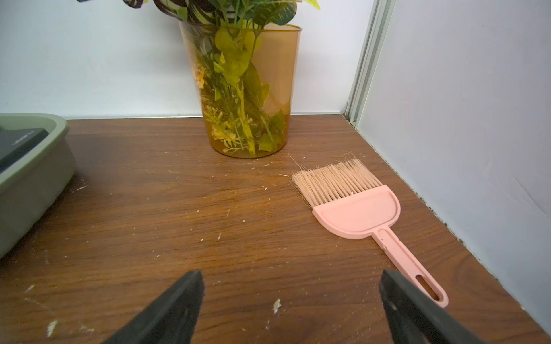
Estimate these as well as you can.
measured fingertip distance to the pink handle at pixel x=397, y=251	16.6 cm.
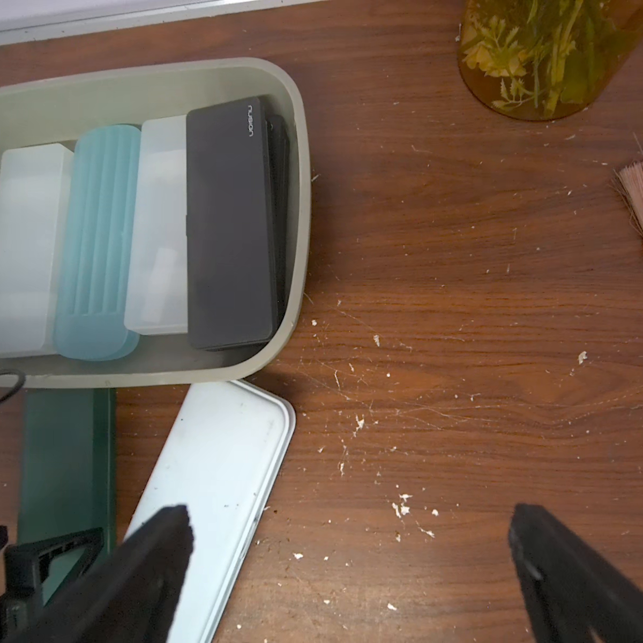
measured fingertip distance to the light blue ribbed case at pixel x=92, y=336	31.8 cm.
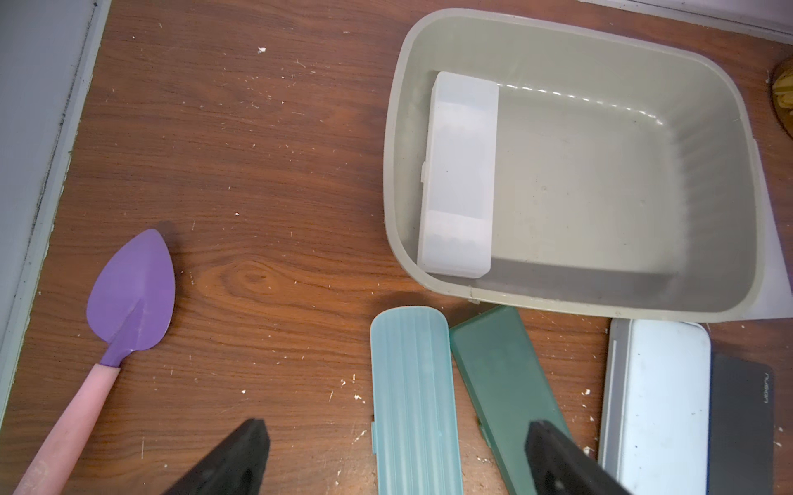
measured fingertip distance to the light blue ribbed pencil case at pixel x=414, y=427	17.8 cm.
